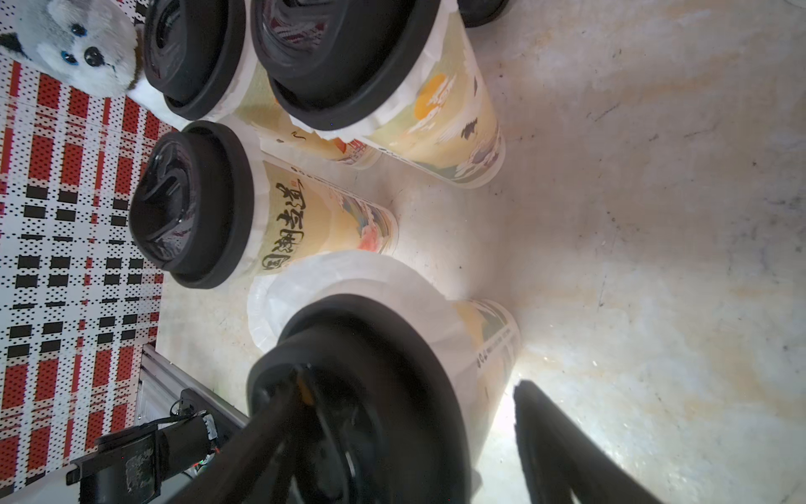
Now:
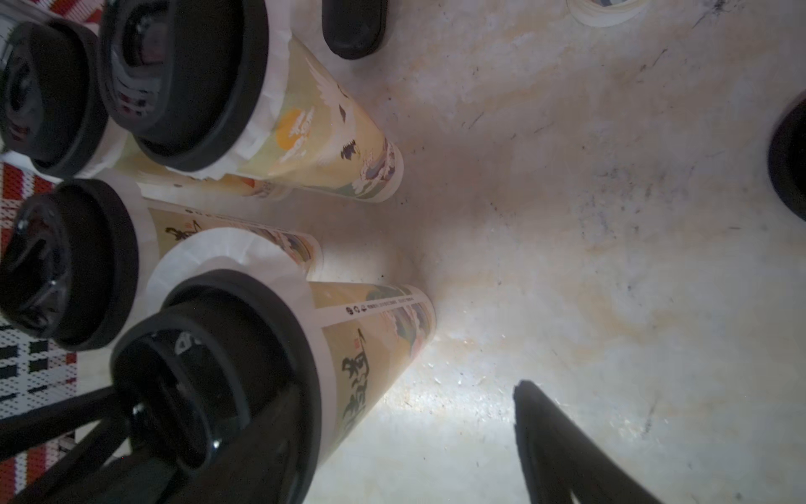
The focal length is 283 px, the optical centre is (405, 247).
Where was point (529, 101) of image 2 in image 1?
[686, 97]
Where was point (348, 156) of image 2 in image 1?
[466, 136]
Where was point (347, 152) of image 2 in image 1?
[468, 130]
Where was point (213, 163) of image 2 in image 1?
[351, 125]
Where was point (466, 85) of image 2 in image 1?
[602, 69]
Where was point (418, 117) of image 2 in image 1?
[533, 101]
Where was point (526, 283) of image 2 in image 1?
[636, 312]
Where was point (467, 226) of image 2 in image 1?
[572, 233]
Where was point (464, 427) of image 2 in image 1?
hidden
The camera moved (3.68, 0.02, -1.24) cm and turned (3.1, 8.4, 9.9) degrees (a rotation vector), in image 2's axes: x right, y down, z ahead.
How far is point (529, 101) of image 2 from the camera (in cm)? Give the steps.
Match in image 1: (686, 97)
Lens distortion: small, but non-square pixels can throw off triangulation
Depth by eye ≈ 21.9 cm
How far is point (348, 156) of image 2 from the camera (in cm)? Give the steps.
Match in image 1: (466, 136)
Lens distortion: small
Without the rotation = (466, 136) rotated by (-3.1, -8.4, -9.9) degrees = (405, 150)
Shift in x = 405 − 348 = 57 px
Pixels from centre = 405 − 405 = 0 px
Depth = (focal length × move right − pixels from centre × move ahead) / shift = (283 × 3.68 − 0 × (-1.24)) / 57 = (1041.44 − 0) / 57 = 1041.44 / 57 = 18.3 cm
